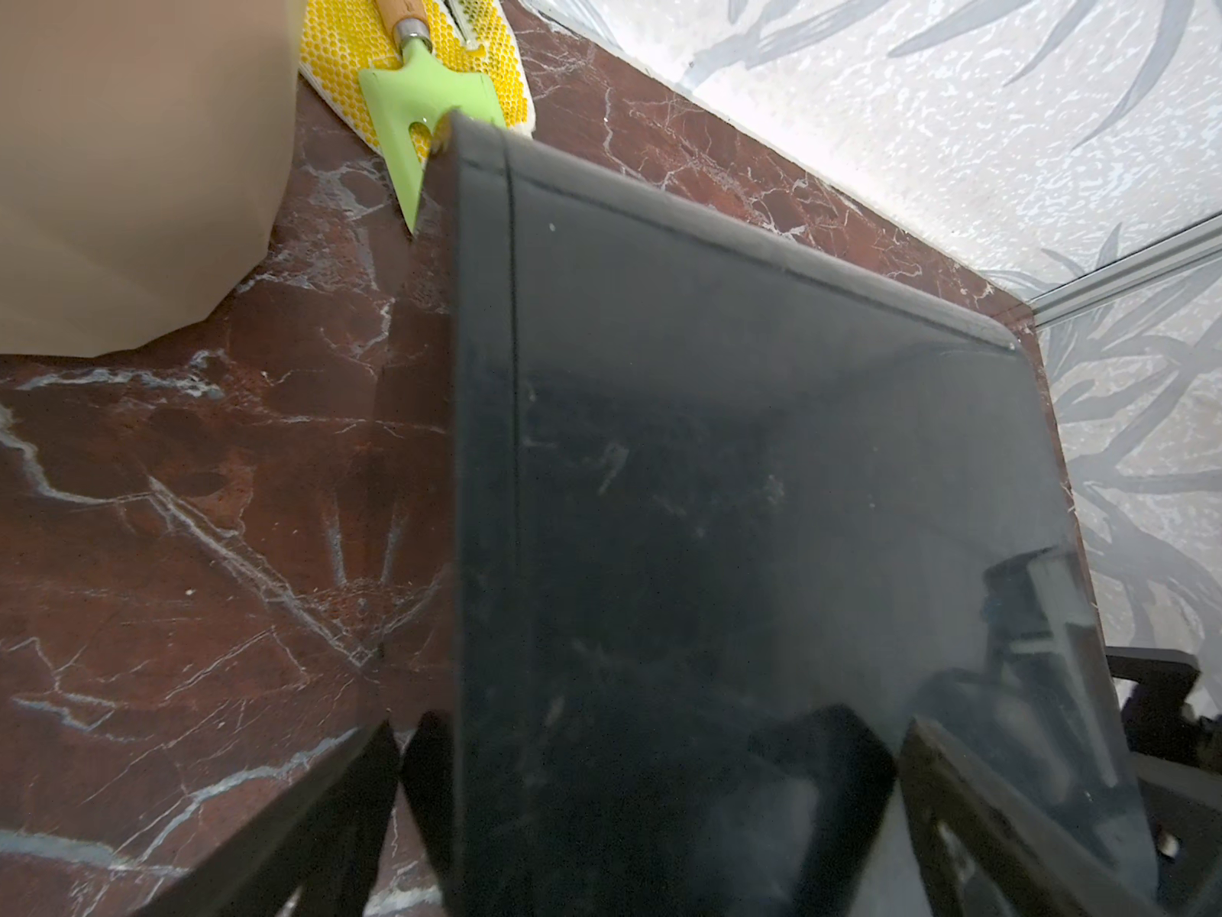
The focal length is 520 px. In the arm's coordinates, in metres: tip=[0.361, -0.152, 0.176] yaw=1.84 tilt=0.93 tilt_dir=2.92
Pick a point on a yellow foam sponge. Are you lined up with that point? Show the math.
Yellow foam sponge: pixel (346, 43)
Where the gripper would land, going straight down: (646, 747)
Gap right in the picture ≈ -0.084 m
Gap up in the picture ≈ 0.286 m
Picture right, in the arm's axes = (cos(yaw), sin(yaw)) = (cos(1.84), sin(1.84)) = (-0.266, 0.964)
Picture up, in the arm's axes = (-sin(yaw), cos(yaw)) = (-0.964, -0.266)
Move = gap right * picture right + gap up * picture up = -0.084 * (-0.266, 0.964) + 0.286 * (-0.964, -0.266) = (-0.253, -0.157) m
Goal = tip + move = (0.361, -0.152) + (-0.253, -0.157) = (0.108, -0.309) m
Distance to move = sqrt((-0.253)^2 + (-0.157)^2) = 0.298 m
Lined up (within 0.02 m)? 0.298 >= 0.02, so no
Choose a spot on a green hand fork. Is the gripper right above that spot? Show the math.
Green hand fork: pixel (412, 93)
Where the gripper would land, going straight down: (646, 747)
Gap right in the picture ≈ -0.052 m
Gap up in the picture ≈ 0.269 m
Picture right, in the arm's axes = (cos(yaw), sin(yaw)) = (cos(1.84), sin(1.84)) = (-0.266, 0.964)
Picture up, in the arm's axes = (-sin(yaw), cos(yaw)) = (-0.964, -0.266)
Move = gap right * picture right + gap up * picture up = -0.052 * (-0.266, 0.964) + 0.269 * (-0.964, -0.266) = (-0.245, -0.122) m
Goal = tip + move = (0.361, -0.152) + (-0.245, -0.122) = (0.116, -0.274) m
Distance to move = sqrt((-0.245)^2 + (-0.122)^2) = 0.274 m
Lined up (within 0.02 m)? 0.274 >= 0.02, so no
